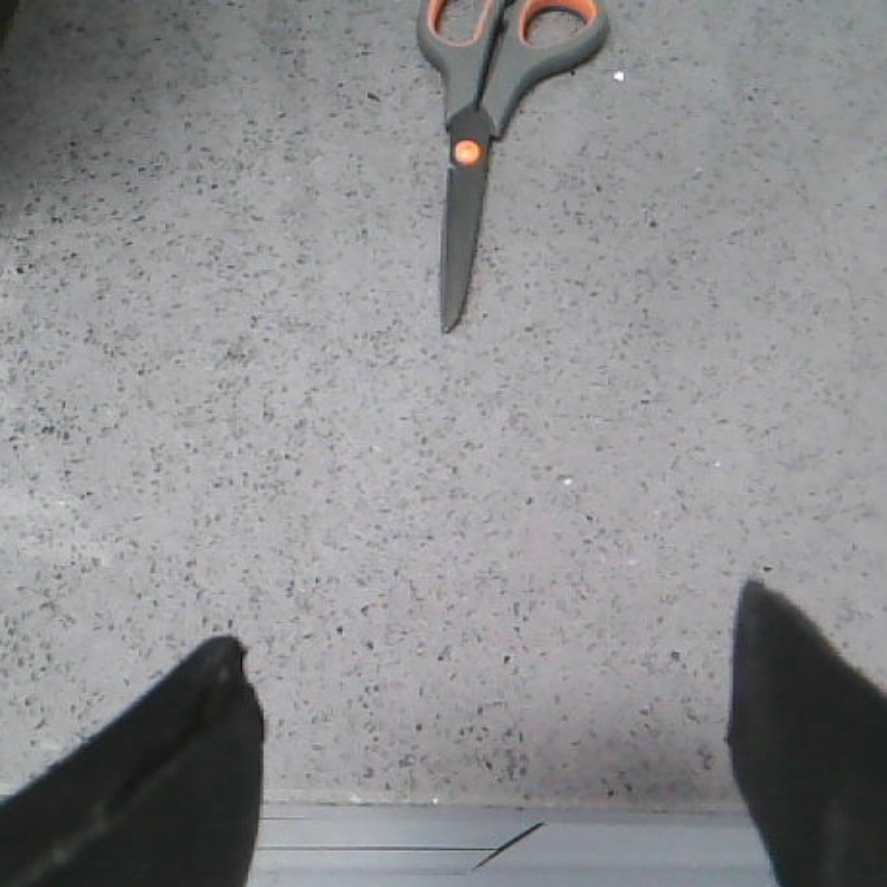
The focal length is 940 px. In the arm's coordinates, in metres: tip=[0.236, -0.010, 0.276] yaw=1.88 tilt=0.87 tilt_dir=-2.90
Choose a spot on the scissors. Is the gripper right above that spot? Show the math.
Scissors: pixel (491, 68)
Going straight down, the gripper lands at: (458, 852)
Offset right in the picture ≈ 0.014 m
Offset up in the picture ≈ 0.300 m
Picture right, in the arm's axes = (cos(yaw), sin(yaw)) = (cos(1.88), sin(1.88)) = (-0.304, 0.953)
Picture up, in the arm's axes = (-sin(yaw), cos(yaw)) = (-0.953, -0.304)
Move = offset right × picture right + offset up × picture up = 0.014 × (-0.304, 0.953) + 0.300 × (-0.953, -0.304) = (-0.290, -0.078) m
Goal = tip + move = (0.236, -0.010) + (-0.290, -0.078) = (-0.054, -0.088) m
Distance to move = √((-0.290)² + (-0.078)²) = 0.300 m
Lined up (within 0.02 m)? 0.300 ≥ 0.02, so no
